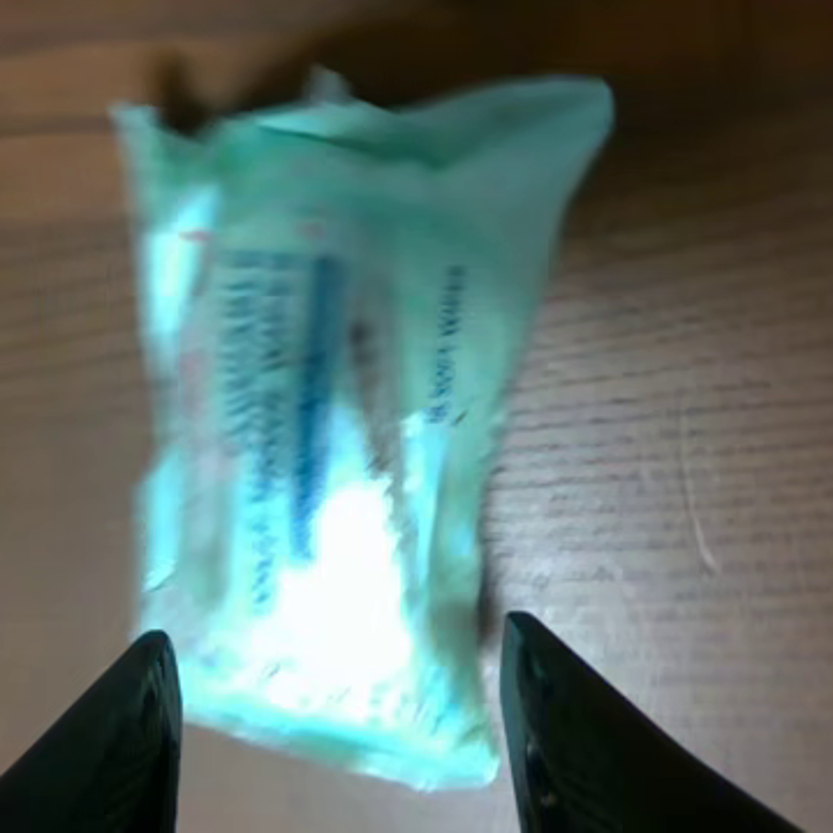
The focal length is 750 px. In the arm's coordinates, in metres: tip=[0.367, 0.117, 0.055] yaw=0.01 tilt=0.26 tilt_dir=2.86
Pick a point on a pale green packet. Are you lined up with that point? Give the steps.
Pale green packet: pixel (350, 220)
Going straight down, the gripper lands at: (361, 578)
Error right in the image ~ -0.004 m
Error up in the image ~ 0.054 m
Image right, in the arm's axes = (cos(yaw), sin(yaw)) = (cos(0.01), sin(0.01)) = (1.000, 0.010)
Image up, in the arm's axes = (-sin(yaw), cos(yaw)) = (-0.010, 1.000)
Move = error right * image right + error up * image up = -0.004 * (1.000, 0.010) + 0.054 * (-0.010, 1.000) = (-0.005, 0.054) m
Goal = tip + move = (0.367, 0.117) + (-0.005, 0.054) = (0.362, 0.171) m
Distance to move = sqrt((-0.005)**2 + 0.054**2) = 0.054 m
Lined up (within 0.02 m)? 0.054 >= 0.02, so no
